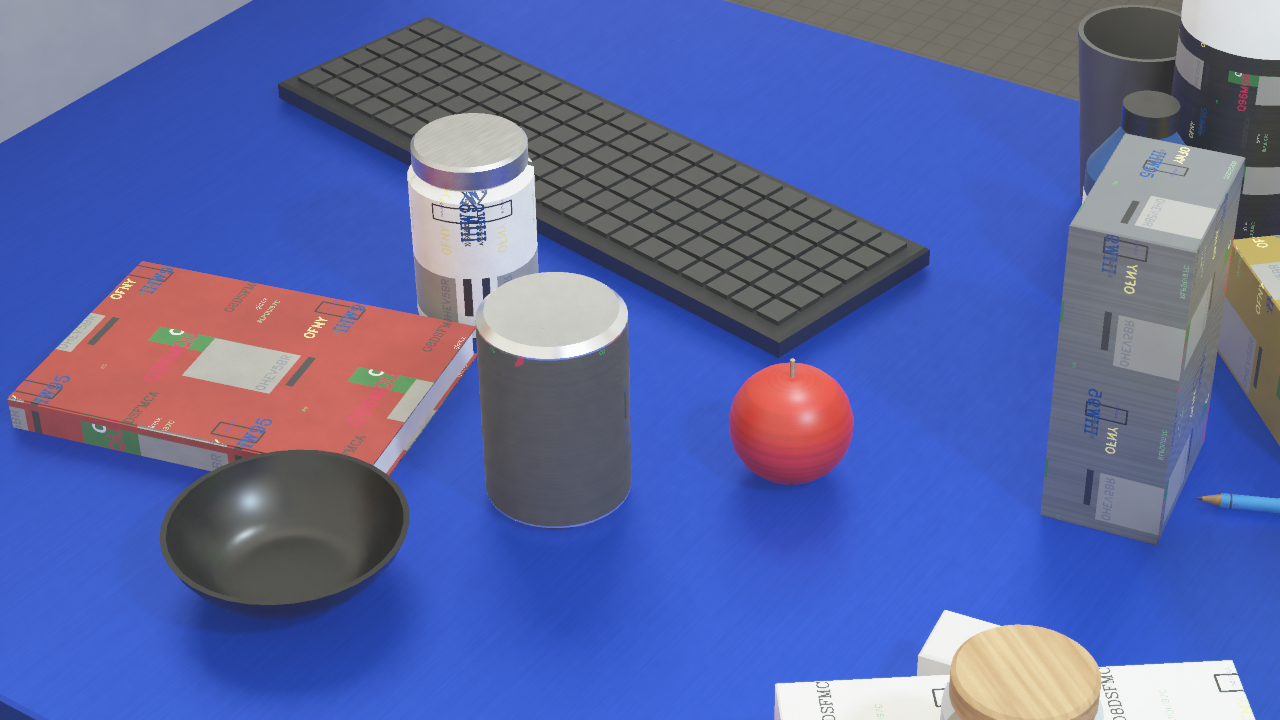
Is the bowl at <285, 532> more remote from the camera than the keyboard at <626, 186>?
No
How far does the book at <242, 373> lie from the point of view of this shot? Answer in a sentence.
The camera is 1.30 m from the book at <242, 373>.
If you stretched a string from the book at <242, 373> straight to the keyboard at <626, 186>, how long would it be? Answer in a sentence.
It comes to 0.28 m.
